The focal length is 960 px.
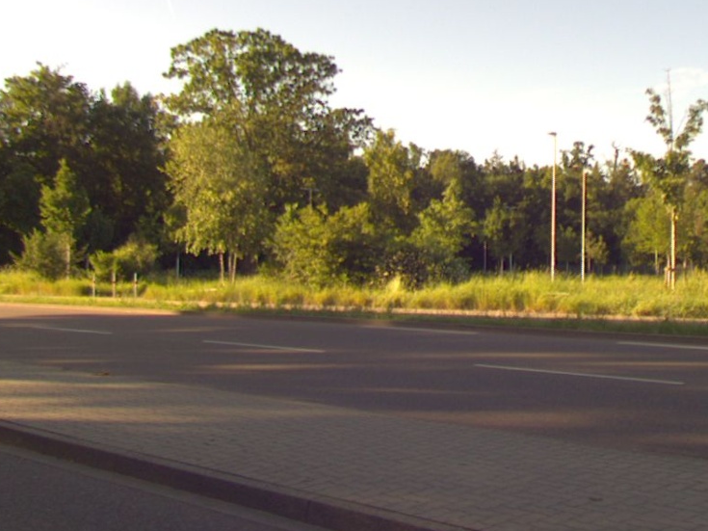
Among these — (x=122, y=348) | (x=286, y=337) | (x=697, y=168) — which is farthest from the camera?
(x=697, y=168)

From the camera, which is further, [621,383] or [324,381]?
[324,381]

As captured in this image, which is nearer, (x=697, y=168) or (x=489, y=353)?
(x=489, y=353)

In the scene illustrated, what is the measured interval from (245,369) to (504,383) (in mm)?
3536

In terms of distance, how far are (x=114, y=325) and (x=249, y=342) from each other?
21.0 feet

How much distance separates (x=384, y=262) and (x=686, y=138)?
1038 cm

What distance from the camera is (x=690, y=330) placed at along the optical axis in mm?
14919

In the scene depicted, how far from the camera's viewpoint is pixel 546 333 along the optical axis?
53.7 ft

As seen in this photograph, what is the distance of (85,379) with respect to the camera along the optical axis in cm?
1087

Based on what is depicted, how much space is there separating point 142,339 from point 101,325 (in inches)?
169

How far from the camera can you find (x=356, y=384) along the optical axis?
10.7m

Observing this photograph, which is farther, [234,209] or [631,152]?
[234,209]

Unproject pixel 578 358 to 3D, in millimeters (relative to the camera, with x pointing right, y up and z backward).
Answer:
(2954, -1192, -12425)

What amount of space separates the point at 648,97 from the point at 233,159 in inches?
617

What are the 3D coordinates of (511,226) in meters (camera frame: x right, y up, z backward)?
(11.94, 2.86, -71.55)

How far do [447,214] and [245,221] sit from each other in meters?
23.4

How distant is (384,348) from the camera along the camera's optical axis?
1451 centimetres

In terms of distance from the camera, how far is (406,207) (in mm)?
32956

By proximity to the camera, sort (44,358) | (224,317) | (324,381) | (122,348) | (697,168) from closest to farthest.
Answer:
1. (324,381)
2. (44,358)
3. (122,348)
4. (224,317)
5. (697,168)

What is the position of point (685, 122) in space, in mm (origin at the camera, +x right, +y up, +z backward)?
(8701, 3630, -24508)

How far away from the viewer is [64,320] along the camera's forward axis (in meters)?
23.4

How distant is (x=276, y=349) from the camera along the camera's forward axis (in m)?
14.9

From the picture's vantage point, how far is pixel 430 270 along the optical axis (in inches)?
1194
